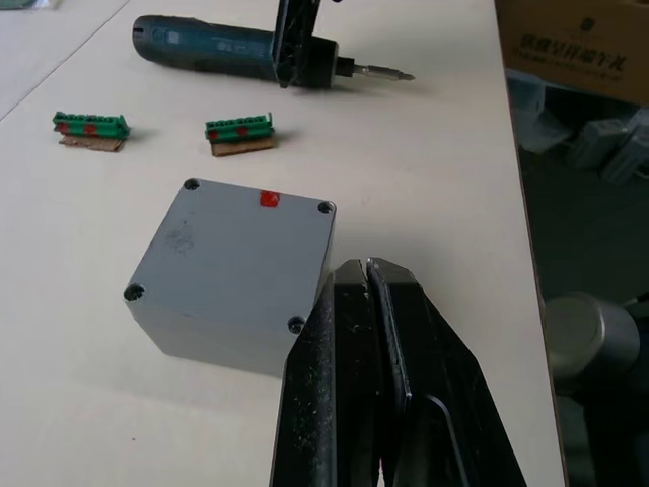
estimated 3D distance, the spot at pixel (390, 184) to the spot at pixel (340, 349) ... 233mm
the spot at pixel (372, 103) depth (from camera) ... 335mm
point-to-point distance the spot at pixel (99, 420)–the spot at pixel (502, 262) ... 239mm
the spot at pixel (502, 262) z distance from camera ... 253mm
